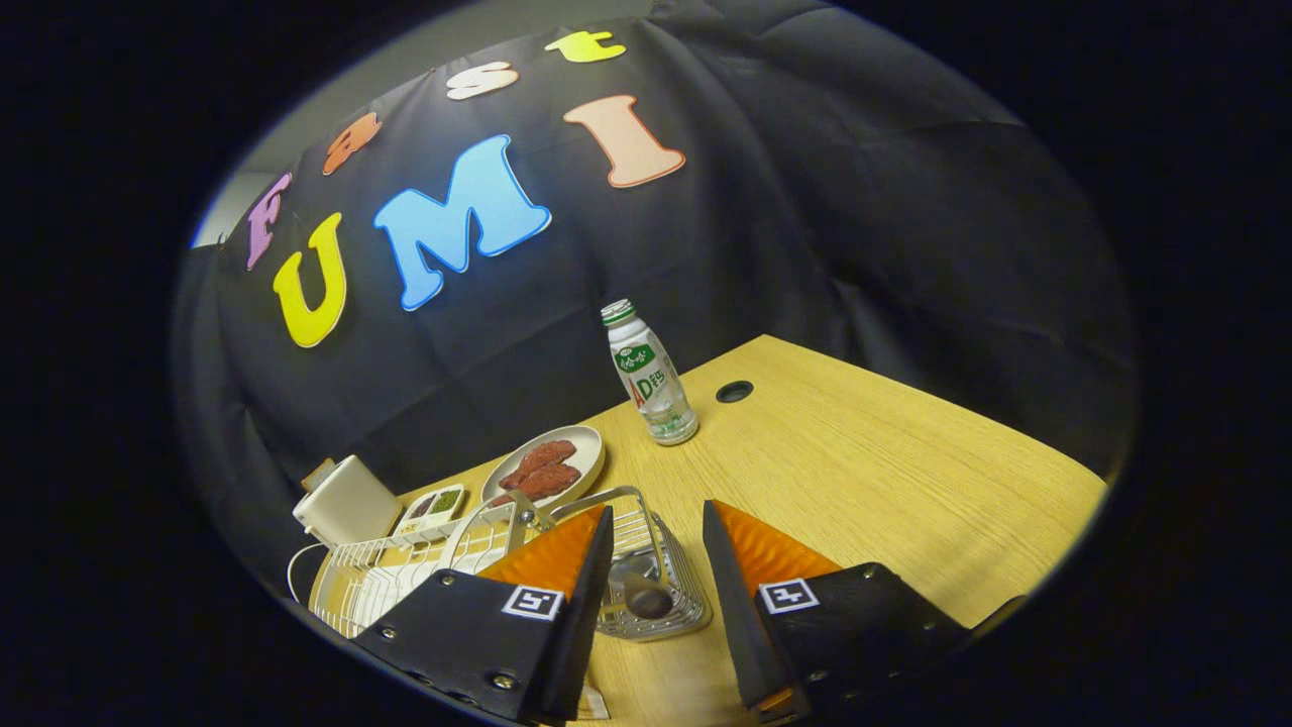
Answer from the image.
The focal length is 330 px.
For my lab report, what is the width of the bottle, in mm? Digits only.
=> 62
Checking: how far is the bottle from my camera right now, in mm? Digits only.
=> 377
